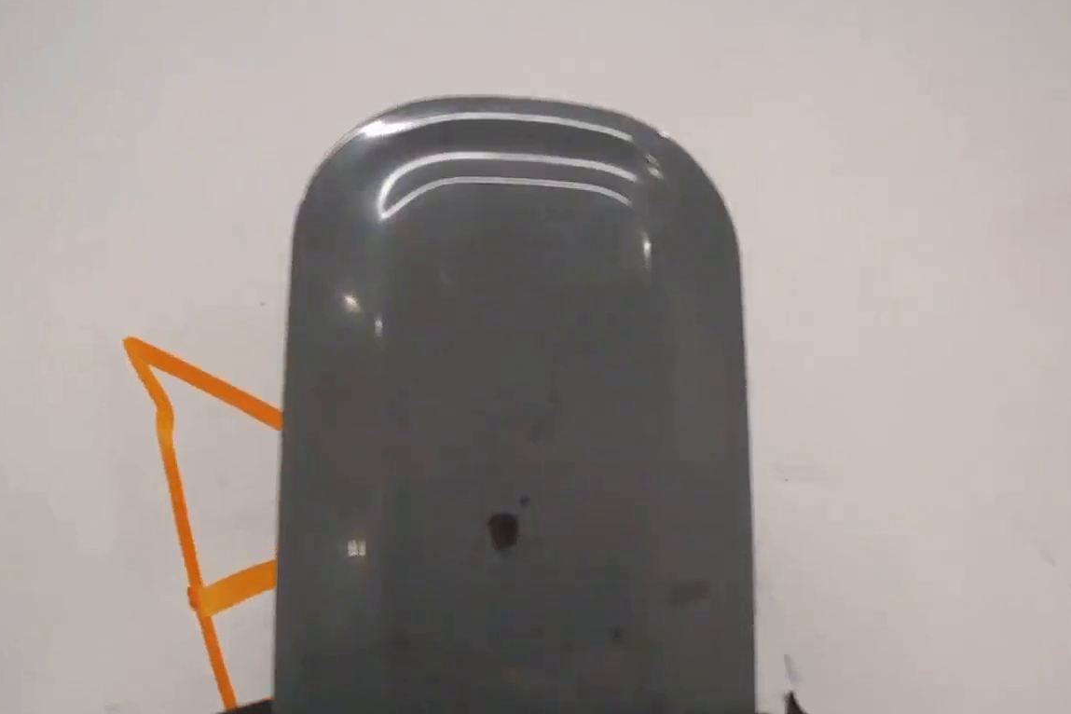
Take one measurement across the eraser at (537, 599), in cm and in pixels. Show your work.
Physical span ~ 5.8 cm
Endpoints: (276, 599), (753, 599)
Apparent span = 753 - 276 = 477 px
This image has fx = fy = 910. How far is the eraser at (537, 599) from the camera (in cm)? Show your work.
Distance from the camera = focal length * physical span / apparent span = 910 * 5.8 / 477 = 11.1 cm
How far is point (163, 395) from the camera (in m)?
0.17
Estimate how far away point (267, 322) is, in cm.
17.6
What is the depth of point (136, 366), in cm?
17.4
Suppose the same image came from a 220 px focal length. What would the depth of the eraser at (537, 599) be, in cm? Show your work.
Distance from the camera = focal length * physical span / apparent span = 220 * 5.8 / 477 = 2.7 cm
